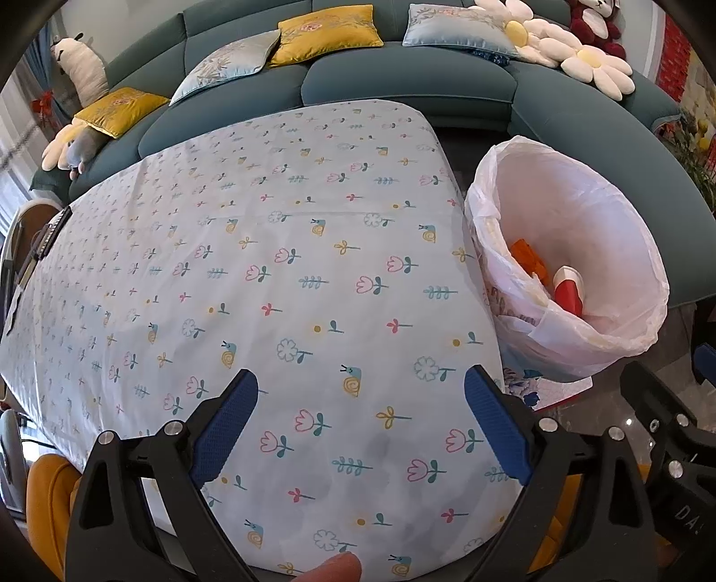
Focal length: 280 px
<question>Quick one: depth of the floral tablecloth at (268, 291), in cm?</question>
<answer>About 21.4 cm.</answer>
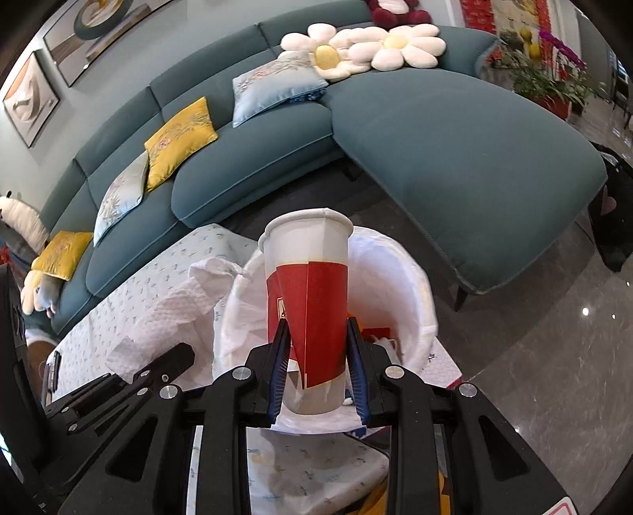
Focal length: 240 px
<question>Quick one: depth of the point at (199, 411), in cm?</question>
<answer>About 6.2 cm.</answer>
